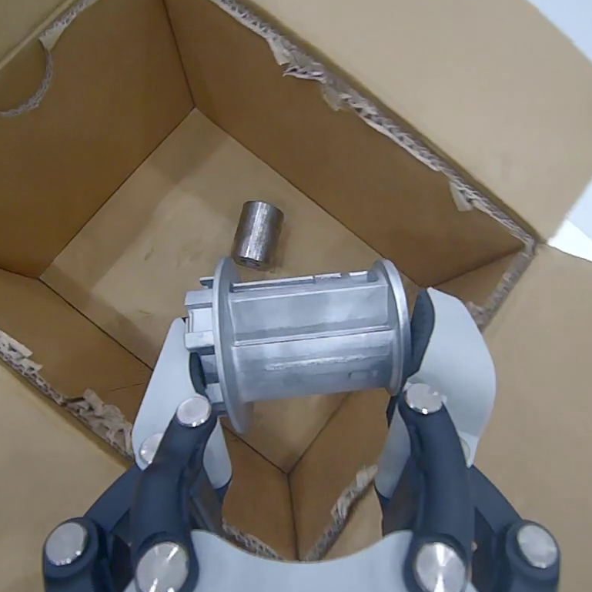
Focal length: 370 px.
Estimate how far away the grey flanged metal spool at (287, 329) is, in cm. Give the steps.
True size ≈ 6.1 cm
Opposite edges: (197, 355), (406, 297)
Size in pixels = √((406 - 197)² + (355 - 297)²) = 217 px
Distance from the camera = focal length · true size / size in pixels = 370 · 6.1 / 217 = 10.4 cm
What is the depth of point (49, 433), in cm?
17.1
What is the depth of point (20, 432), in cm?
16.7
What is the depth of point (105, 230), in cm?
33.5
